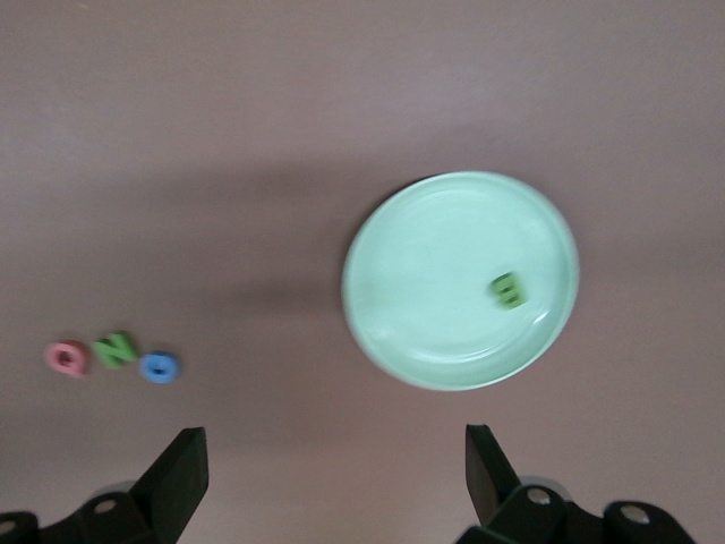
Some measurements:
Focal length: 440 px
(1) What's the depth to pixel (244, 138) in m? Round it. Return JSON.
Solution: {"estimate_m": 0.36}
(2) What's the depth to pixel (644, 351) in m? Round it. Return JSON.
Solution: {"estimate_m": 0.42}
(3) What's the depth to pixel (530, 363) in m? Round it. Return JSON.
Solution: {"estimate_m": 0.43}
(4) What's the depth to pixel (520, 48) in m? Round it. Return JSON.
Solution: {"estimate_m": 0.34}
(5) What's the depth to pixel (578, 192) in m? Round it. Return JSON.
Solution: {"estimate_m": 0.37}
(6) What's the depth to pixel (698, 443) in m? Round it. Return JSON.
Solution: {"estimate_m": 0.45}
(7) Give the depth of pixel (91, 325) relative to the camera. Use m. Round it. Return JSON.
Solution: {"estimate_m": 0.42}
